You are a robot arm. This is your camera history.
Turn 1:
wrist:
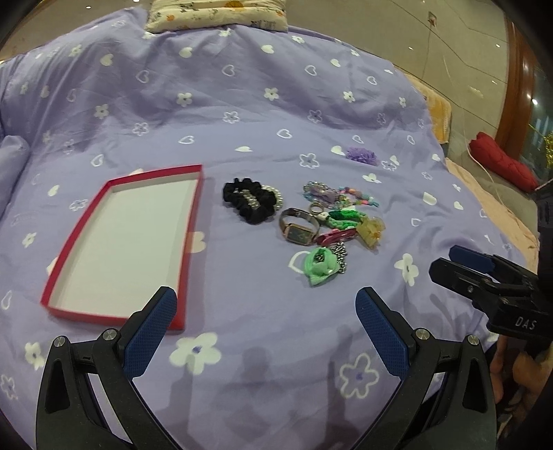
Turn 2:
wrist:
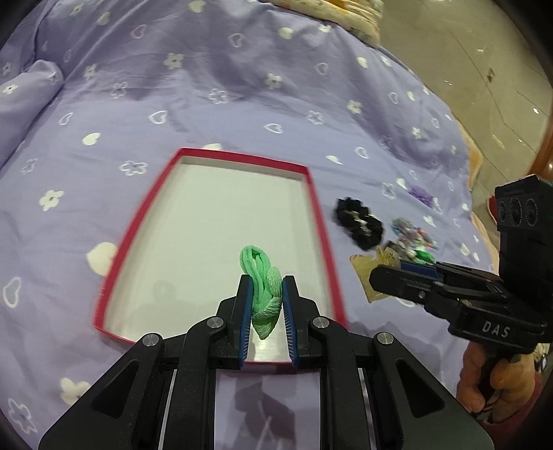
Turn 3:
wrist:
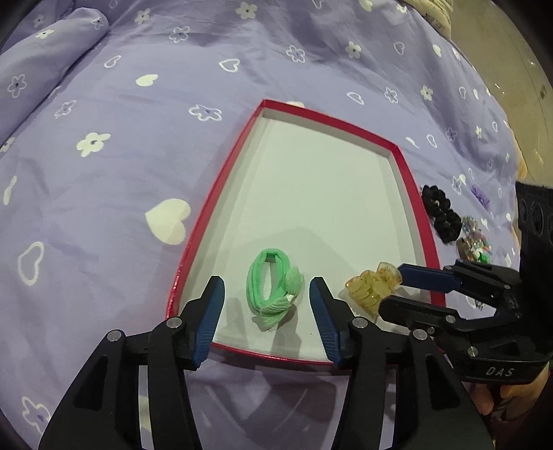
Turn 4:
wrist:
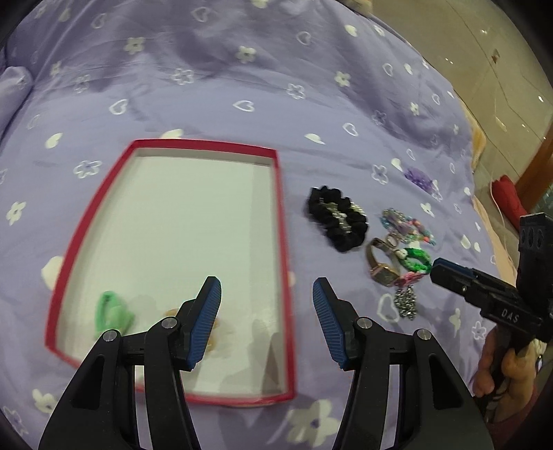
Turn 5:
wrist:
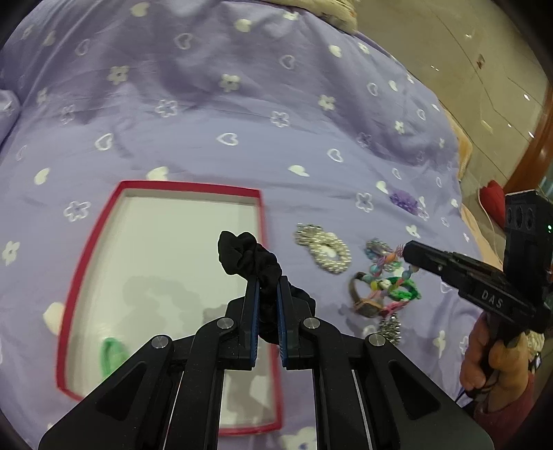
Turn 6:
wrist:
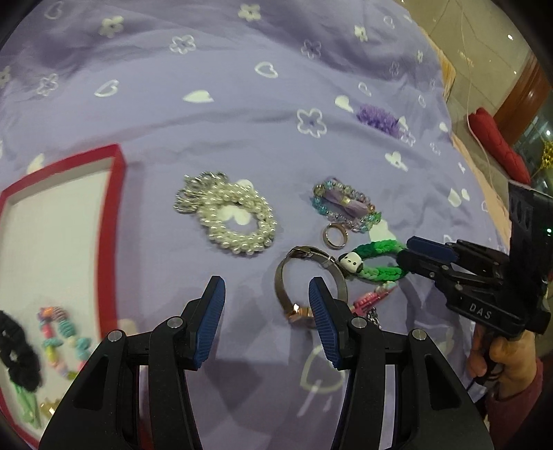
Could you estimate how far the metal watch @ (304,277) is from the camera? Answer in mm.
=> 158
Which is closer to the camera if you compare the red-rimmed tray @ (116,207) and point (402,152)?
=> red-rimmed tray @ (116,207)
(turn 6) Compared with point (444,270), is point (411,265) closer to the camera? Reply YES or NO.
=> NO
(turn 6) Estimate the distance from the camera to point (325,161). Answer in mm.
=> 219
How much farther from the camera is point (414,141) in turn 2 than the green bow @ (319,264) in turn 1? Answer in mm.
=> 306
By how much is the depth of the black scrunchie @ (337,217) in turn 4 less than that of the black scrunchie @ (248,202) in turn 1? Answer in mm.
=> 62
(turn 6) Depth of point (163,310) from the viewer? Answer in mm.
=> 124
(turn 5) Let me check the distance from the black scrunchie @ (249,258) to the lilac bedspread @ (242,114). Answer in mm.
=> 380
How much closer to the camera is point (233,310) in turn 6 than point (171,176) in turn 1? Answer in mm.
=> 228
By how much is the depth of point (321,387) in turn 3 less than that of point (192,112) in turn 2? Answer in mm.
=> 258
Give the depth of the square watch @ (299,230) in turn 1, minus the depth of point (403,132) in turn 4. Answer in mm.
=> -212
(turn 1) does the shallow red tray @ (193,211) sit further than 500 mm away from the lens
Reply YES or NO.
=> NO
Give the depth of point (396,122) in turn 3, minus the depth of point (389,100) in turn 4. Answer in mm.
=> -88
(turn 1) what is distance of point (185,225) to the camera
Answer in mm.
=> 284
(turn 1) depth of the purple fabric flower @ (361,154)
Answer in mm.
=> 443
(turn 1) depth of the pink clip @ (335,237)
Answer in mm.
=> 276
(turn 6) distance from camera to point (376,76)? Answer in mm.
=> 366
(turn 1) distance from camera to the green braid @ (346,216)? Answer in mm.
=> 310
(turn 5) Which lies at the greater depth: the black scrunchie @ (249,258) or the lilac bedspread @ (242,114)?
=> lilac bedspread
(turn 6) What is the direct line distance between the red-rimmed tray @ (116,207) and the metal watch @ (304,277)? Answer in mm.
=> 161
